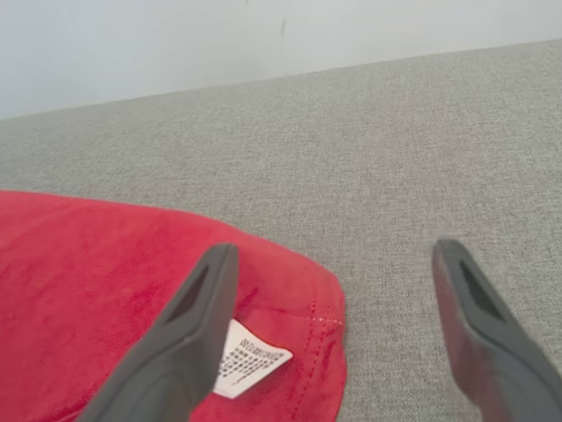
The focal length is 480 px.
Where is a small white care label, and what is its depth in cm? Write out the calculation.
Location: (252, 357)
Endpoints: (227, 397), (260, 340)
Size in the image = √((260 − 227)² + (397 − 340)²) = 66 px
Physical size ≈ 2.2 cm
Depth = focal length × physical size ÷ size in the image = 480 × 2.2 ÷ 66 = 16.0 cm
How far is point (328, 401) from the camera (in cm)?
16.2
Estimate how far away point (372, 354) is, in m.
0.175
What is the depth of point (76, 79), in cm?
60.2
